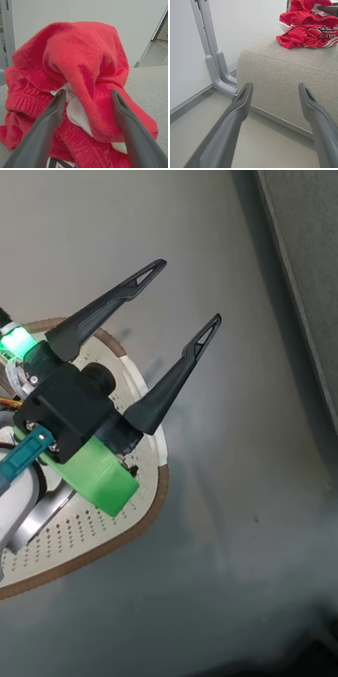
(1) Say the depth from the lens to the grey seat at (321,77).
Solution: 267 mm
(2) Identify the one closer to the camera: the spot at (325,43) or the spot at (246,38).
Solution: The spot at (325,43)
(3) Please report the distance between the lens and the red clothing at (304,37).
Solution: 305 mm
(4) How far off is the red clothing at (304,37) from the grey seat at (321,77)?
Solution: 126 mm
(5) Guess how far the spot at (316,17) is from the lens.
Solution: 297 mm
